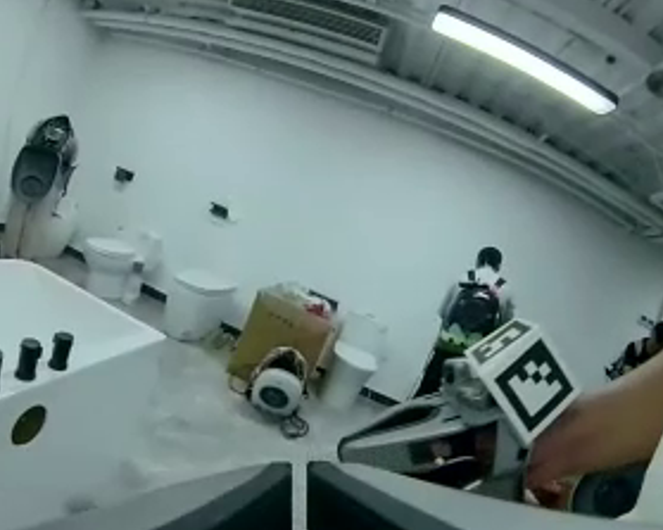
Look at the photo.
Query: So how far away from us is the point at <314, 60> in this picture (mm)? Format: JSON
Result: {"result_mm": 2842}
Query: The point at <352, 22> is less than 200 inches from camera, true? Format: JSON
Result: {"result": true}
